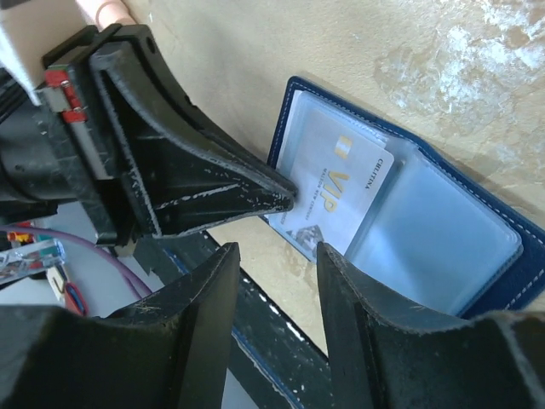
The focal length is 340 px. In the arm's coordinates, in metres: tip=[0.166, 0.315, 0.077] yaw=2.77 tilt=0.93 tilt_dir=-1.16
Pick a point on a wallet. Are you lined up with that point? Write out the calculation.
Wallet: at (381, 196)
Going straight down, the gripper lands at: (344, 222)
Offset right in the image ≈ 0.021 m
Offset up in the image ≈ 0.019 m
Image right, in the arm's axes = (cos(yaw), sin(yaw)) = (cos(2.77), sin(2.77)) = (-0.932, 0.363)
Image up, in the arm's axes = (-sin(yaw), cos(yaw)) = (-0.363, -0.932)
Move = offset right × image right + offset up × image up = 0.021 × (-0.932, 0.363) + 0.019 × (-0.363, -0.932) = (-0.026, -0.010) m
New position = tip + move = (0.166, 0.315) + (-0.026, -0.010) = (0.140, 0.305) m
Distance to move = √((-0.026)² + (-0.010)²) = 0.028 m
Lined up (within 0.02 m)? 0.028 ≥ 0.02, so no
